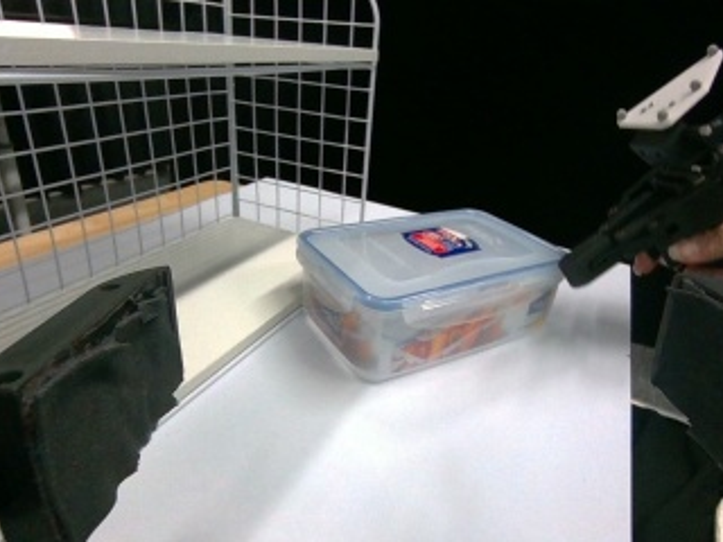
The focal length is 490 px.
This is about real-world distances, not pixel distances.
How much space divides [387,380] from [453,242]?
0.121 metres

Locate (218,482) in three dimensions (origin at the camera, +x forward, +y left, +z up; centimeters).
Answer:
(24.9, 7.3, -10.7)

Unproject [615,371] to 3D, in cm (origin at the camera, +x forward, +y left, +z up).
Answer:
(36.2, -19.0, -7.5)

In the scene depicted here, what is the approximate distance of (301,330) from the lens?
1.246ft

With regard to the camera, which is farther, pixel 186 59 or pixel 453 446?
pixel 453 446

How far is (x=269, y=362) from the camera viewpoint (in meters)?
0.342

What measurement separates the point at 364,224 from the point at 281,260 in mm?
98

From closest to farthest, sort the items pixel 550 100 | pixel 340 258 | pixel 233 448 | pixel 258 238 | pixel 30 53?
pixel 30 53 → pixel 233 448 → pixel 340 258 → pixel 258 238 → pixel 550 100

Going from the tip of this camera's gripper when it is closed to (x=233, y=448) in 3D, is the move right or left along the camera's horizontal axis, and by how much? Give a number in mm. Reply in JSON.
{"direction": "left", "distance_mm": 82}

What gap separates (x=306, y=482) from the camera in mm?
254

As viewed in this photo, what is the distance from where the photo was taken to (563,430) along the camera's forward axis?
302 mm

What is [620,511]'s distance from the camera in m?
0.250

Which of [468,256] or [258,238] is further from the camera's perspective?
[258,238]

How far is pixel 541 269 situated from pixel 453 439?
5.71 inches

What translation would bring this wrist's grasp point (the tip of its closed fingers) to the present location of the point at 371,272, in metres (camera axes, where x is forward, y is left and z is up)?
(0.214, 0.005, 0.007)

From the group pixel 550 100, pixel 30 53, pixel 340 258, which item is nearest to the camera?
pixel 30 53

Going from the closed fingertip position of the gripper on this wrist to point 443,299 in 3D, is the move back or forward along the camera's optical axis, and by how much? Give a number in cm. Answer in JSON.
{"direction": "forward", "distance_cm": 19.5}

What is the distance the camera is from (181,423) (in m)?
0.284

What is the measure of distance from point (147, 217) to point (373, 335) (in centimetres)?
35.0

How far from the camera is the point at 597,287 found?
1.610 feet

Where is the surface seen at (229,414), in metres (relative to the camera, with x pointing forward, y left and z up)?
(0.293, 0.079, -0.086)

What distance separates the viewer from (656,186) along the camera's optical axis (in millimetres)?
350

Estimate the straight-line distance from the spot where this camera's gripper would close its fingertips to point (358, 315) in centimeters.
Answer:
19.2

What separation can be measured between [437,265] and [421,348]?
0.197ft

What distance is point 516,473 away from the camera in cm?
26.9

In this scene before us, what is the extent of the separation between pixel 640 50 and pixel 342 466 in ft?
3.258

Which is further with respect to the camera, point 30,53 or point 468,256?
point 468,256
